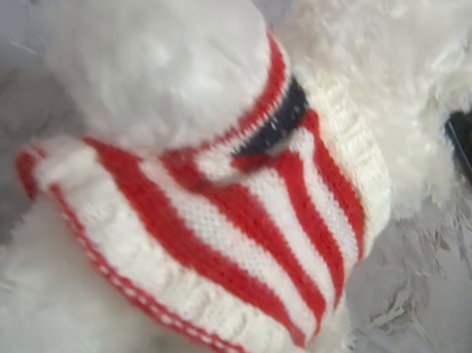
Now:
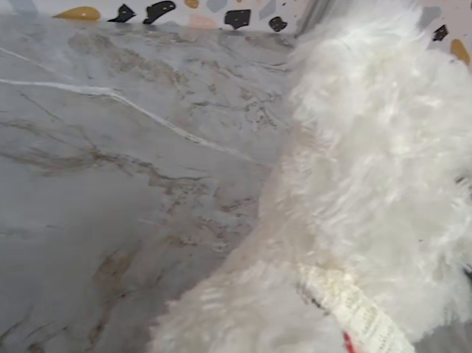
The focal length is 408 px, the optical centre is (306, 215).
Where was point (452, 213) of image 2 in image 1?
moved
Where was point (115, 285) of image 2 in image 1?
out of view
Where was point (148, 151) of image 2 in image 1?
out of view
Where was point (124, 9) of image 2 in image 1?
out of view
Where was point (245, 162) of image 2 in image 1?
hidden
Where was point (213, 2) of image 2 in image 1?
out of view
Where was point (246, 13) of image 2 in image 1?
out of view
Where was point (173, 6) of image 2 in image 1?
out of view
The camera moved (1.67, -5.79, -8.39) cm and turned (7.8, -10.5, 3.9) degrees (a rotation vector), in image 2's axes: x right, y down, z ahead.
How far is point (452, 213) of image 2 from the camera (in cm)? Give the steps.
In image 1: it moved, so can't triangulate
Estimated depth: about 14.6 cm
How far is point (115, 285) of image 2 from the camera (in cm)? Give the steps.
In image 1: out of view, so can't triangulate
Estimated depth: about 34.2 cm
